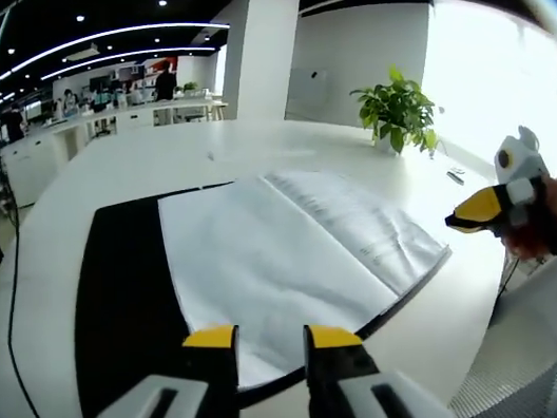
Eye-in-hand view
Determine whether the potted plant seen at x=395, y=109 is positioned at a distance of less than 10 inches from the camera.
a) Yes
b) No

b

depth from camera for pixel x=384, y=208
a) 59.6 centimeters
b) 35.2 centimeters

b

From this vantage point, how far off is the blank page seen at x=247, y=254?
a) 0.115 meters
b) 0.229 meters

b

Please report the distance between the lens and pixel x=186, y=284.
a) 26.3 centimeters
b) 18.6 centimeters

b

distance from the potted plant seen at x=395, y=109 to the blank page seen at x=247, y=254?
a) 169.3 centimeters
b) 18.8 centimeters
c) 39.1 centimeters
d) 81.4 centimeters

d

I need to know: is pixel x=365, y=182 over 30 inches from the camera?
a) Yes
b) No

b

